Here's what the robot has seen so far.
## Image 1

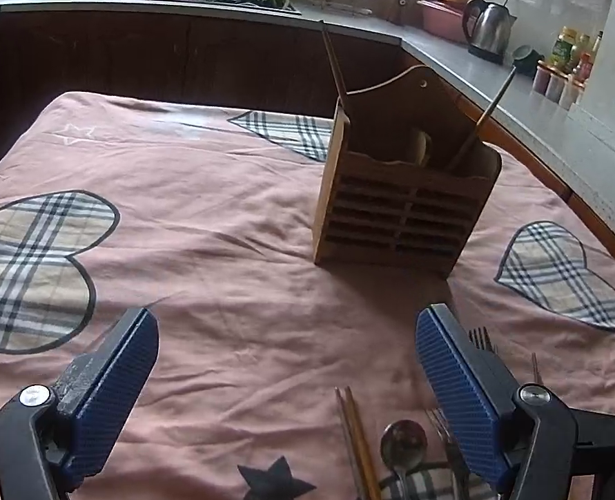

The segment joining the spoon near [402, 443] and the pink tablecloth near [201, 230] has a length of 25.8 centimetres.
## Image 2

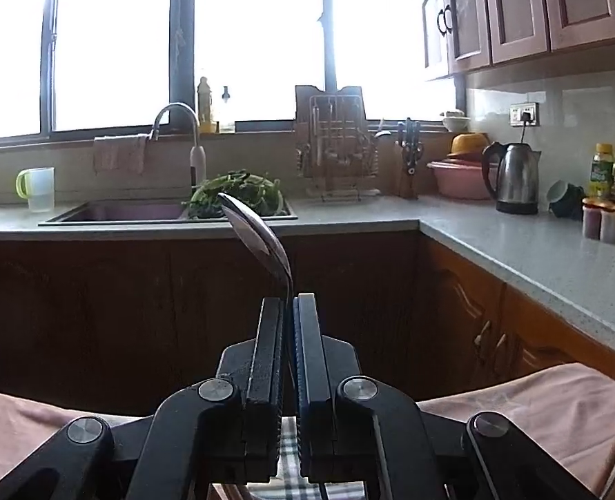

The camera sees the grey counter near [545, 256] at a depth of 79.7 centimetres.
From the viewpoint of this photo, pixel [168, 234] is 111.7 centimetres away.
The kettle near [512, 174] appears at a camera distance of 123.5 centimetres.
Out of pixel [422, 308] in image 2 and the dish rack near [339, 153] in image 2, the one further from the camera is the dish rack near [339, 153] in image 2.
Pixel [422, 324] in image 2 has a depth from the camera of 117.5 centimetres.
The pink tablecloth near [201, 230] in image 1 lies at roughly 39.3 centimetres from the camera.
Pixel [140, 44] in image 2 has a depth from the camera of 164.1 centimetres.
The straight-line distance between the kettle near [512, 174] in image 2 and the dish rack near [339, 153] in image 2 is 61.0 centimetres.
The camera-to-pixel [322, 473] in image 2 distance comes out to 7.1 centimetres.
